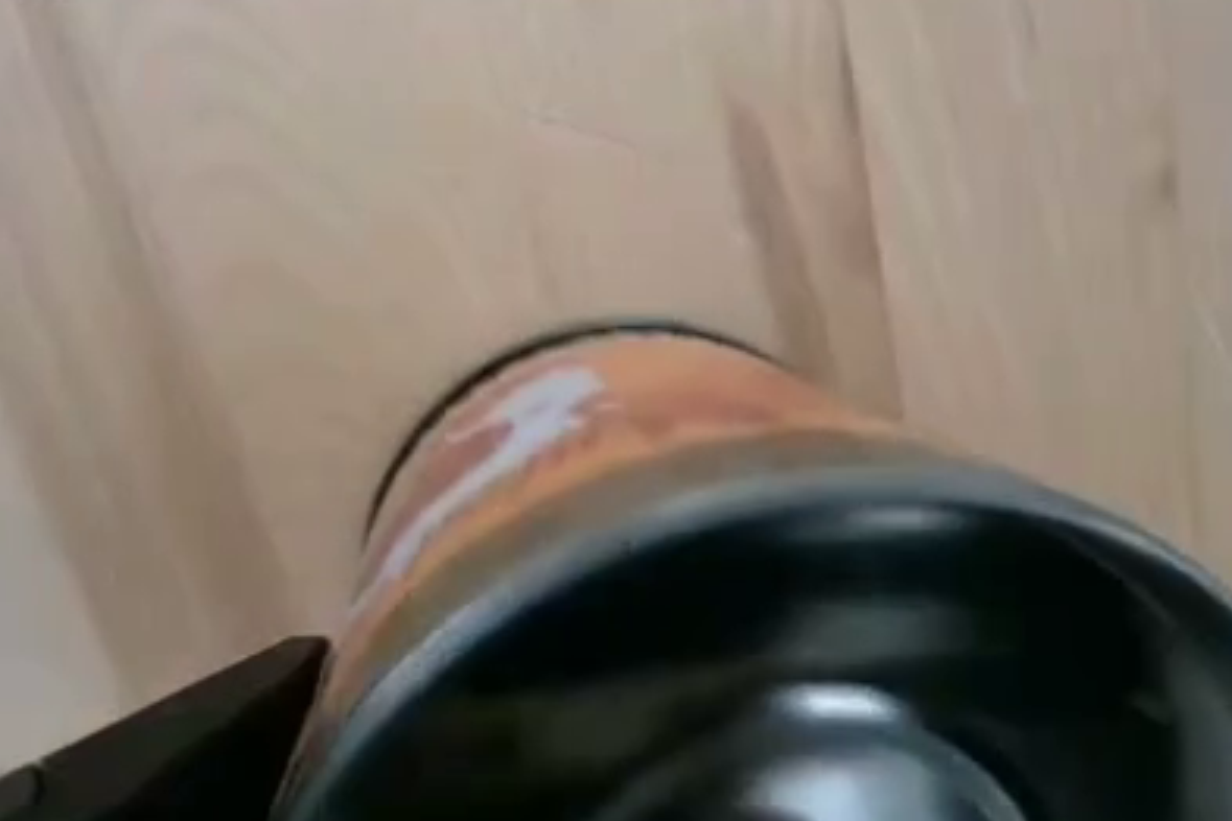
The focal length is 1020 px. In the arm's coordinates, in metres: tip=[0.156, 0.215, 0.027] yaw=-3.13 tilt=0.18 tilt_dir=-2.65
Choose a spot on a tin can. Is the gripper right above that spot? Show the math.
Tin can: at (819, 781)
Spot straight below the gripper: (714, 683)
Gap right in the picture ≈ 0.000 m
Gap up in the picture ≈ 0.007 m (measured parallel to the ground, though from here the point appears below the landing spot)
Picture right, in the arm's axes = (cos(yaw), sin(yaw)) = (cos(-3.13), sin(-3.13)) = (-1.000, -0.012)
Picture up, in the arm's axes = (-sin(yaw), cos(yaw)) = (0.012, -1.000)
Move = gap right × picture right + gap up × picture up = 0.000 × (-1.000, -0.012) + 0.007 × (0.012, -1.000) = (0.000, -0.007) m
Target = tip + move = (0.156, 0.215) + (0.000, -0.007) = (0.156, 0.208) m
Distance to move = √(0.000² + (-0.007)²) = 0.007 m
Lined up (within 0.02 m)? 0.007 < 0.02, so yes
